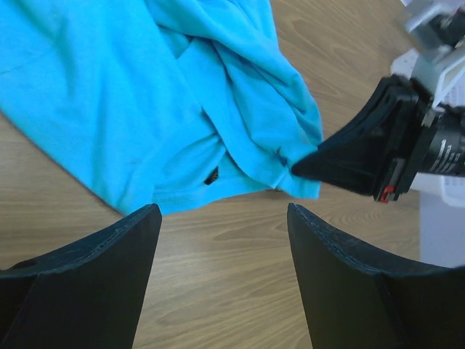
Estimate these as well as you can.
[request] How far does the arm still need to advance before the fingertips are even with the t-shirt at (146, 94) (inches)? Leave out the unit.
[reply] 5.0
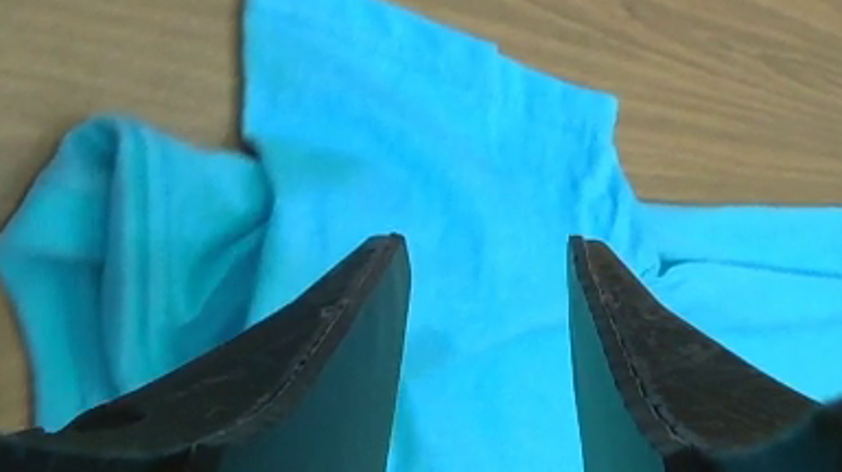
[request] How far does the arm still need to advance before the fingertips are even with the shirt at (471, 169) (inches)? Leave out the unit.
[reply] 4.3
